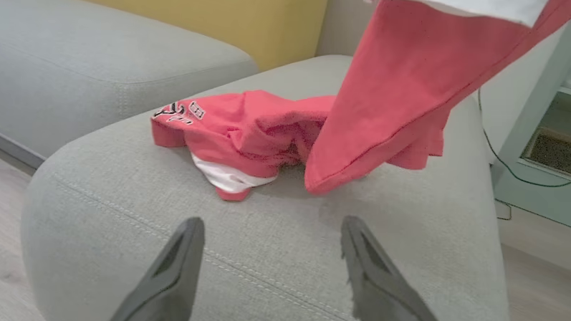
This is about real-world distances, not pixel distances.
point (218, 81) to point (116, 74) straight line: 9.8 inches
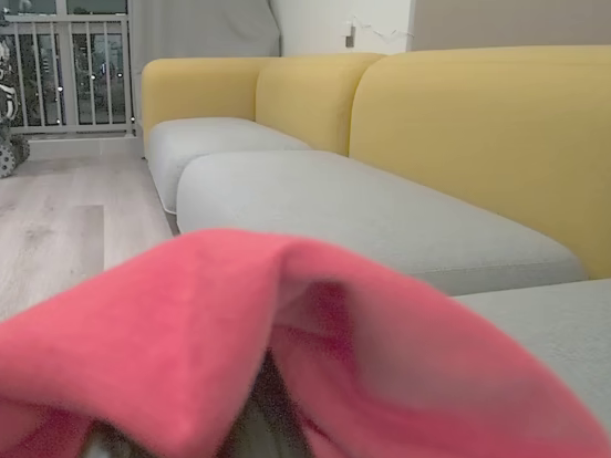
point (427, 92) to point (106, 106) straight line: 111.5 inches
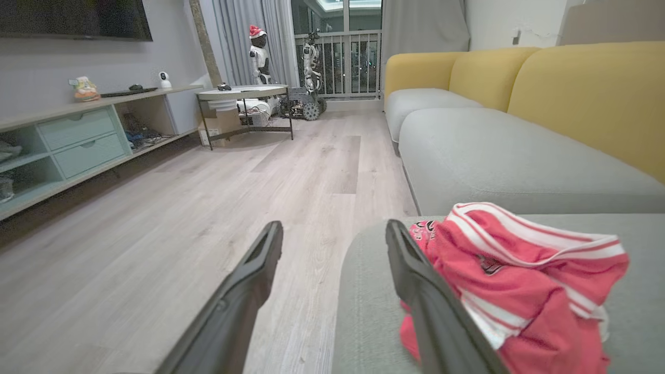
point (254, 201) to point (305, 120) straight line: 76.5 inches
